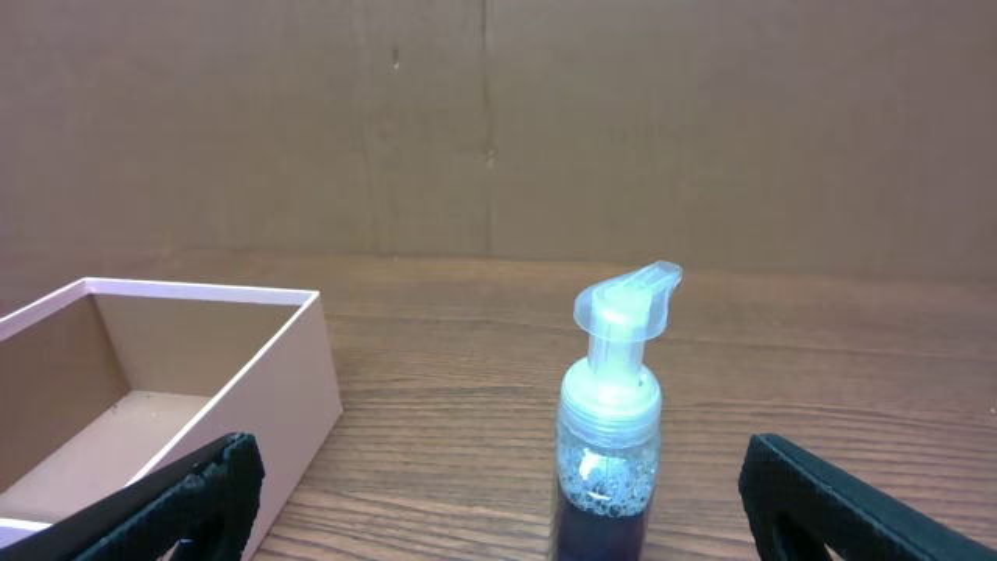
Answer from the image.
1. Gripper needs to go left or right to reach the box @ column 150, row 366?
Left
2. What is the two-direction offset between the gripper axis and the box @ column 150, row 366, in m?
0.273 m left, then 0.156 m down
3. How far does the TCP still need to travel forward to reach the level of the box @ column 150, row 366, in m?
0.257 m
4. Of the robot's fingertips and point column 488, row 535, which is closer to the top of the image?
The robot's fingertips
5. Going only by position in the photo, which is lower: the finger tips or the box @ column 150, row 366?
The finger tips
